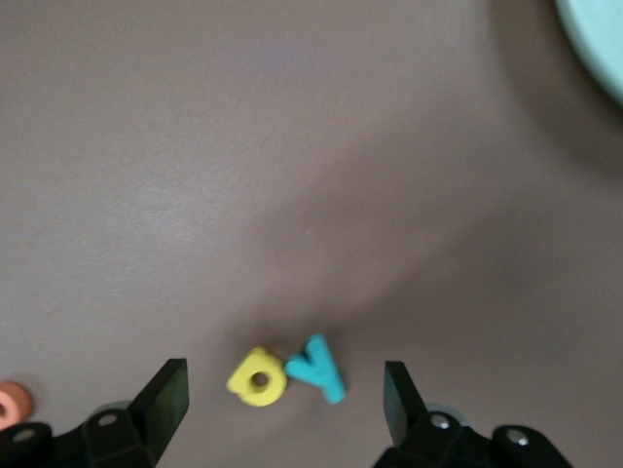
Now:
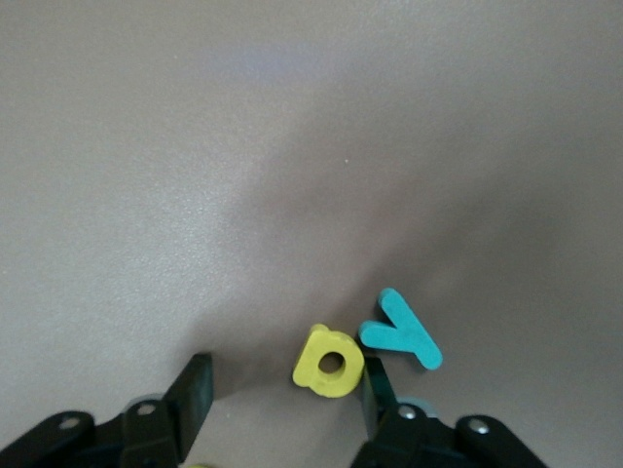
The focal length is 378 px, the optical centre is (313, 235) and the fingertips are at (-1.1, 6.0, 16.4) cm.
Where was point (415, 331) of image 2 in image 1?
[327, 371]
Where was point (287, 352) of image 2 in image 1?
[228, 364]
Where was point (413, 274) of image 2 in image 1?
[339, 327]
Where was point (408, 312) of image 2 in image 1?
[327, 356]
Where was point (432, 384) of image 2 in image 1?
[330, 414]
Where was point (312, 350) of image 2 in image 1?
[247, 367]
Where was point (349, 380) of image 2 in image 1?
[270, 396]
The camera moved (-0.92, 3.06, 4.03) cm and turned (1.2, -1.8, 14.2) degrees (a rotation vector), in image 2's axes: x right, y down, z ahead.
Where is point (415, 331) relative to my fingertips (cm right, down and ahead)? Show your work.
Same point in image 1: (327, 371)
Lens distortion: small
With the camera's turn undone = (327, 371) rotated by (-1.2, 1.8, -14.2) degrees = (373, 371)
Shift in x = 373 − 415 = -42 px
Pixels from centre = 373 − 313 = 60 px
Depth = (focal length × move right − pixels from centre × move ahead) ÷ shift = (378 × (-0.92) − 60 × 4.03) ÷ (-42) = (-347.76 − 241.8) ÷ (-42) = -589.56 ÷ (-42) = 14.0 cm
Right of the camera = (x − centre x) × depth ÷ focal length = (415 − 313) × 14.0 ÷ 378 = 3.8 cm
Down from the camera = (y − centre y) × depth ÷ focal length = (331 − 235) × 14.0 ÷ 378 = 3.6 cm
Offset = (right, down, depth) − fingertips = (3.8, 3.6, 14.0) − (-1.1, 6.0, 16.4) = (4.9, -2.4, -2.4) cm
If I closed now, would that point be between the fingertips? no
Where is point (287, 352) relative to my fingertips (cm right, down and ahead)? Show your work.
Same point in image 1: (228, 364)
Lens distortion: small
With the camera's turn undone = (228, 364) rotated by (-1.2, 1.8, -14.2) degrees = (275, 388)
Shift in y = 388 − 352 = 36 px
Pixels from centre = 388 − 235 = 153 px
Depth = (focal length × move down − pixels from centre × move ahead) ÷ shift = (378 × 3.06 − 153 × 4.03) ÷ 36 = (1156.68 − 616.59) ÷ 36 = 540.09 ÷ 36 = 15.0 cm
Right of the camera = (x − centre x) × depth ÷ focal length = (287 − 313) × 15.0 ÷ 378 = -1.0 cm
Down from the camera = (y − centre y) × depth ÷ focal length = (352 − 235) × 15.0 ÷ 378 = 4.6 cm
Offset = (right, down, depth) − fingertips = (-1.0, 4.6, 15.0) − (-1.1, 6.0, 16.4) = (0.1, -1.4, -1.4) cm
If I closed now, would that point be between the fingertips? maybe
